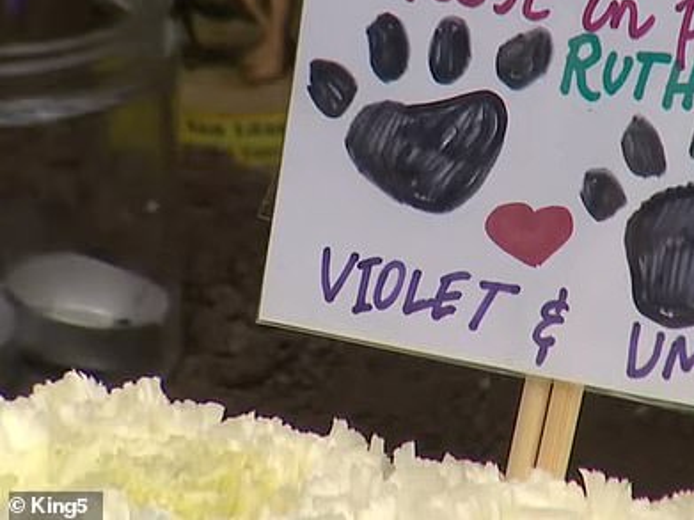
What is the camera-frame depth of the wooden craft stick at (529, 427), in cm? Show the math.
Opposite edges: (538, 378), (518, 478)
Actual size across the line of sight ≈ 2.6 cm
Size in the image = √((538 - 518)² + (478 - 378)²) = 102 px
Focal length ≈ 6850 px
Distance from the camera = focal length · actual size / size in the image = 6850 · 2.6 / 102 = 174.6 cm
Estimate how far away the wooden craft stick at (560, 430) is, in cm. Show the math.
Opposite edges: (569, 383), (550, 474)
Actual size across the line of sight ≈ 2.3 cm
Size in the image = √((569 - 550)² + (474 - 383)²) = 93 px
Distance from the camera = focal length · actual size / size in the image = 6850 · 2.3 / 93 = 169.4 cm
